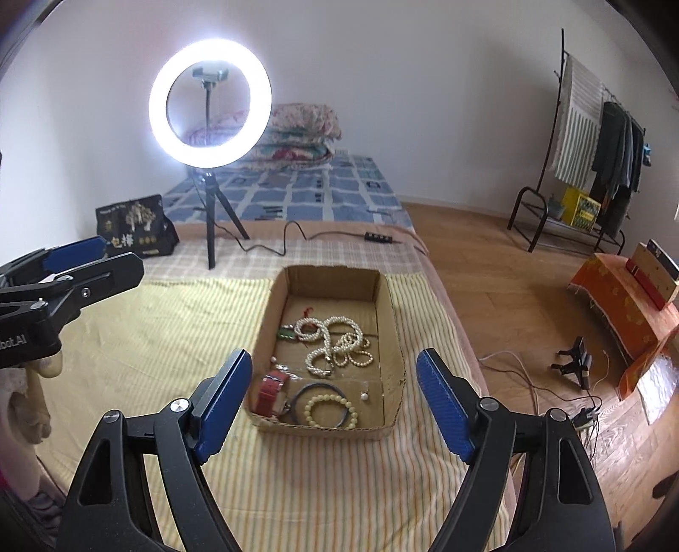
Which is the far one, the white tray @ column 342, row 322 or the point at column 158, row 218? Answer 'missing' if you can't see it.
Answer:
missing
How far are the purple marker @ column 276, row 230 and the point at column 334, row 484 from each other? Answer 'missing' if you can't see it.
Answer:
missing
How far apart, point to point, are the tripod @ column 210, row 187 and the point at column 295, row 133? Answer 'missing' if you can't see it.
Answer:
~0.746 m
Point to the black bag, then give the depth in m. Answer 'missing' if you can't see it.
Answer:
column 136, row 227, 0.496 m
Any wooden floor in view? Return a boolean.
Answer:
True
Could you check if the point at column 507, row 156 is closer to the camera than 0.78 m? Return a boolean.
Answer:
False
Point to a red watch strap, then give the depth in m. Answer 'missing' if you can't see it.
Answer:
column 270, row 393, 0.254 m
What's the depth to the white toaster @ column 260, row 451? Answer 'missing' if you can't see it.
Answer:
missing
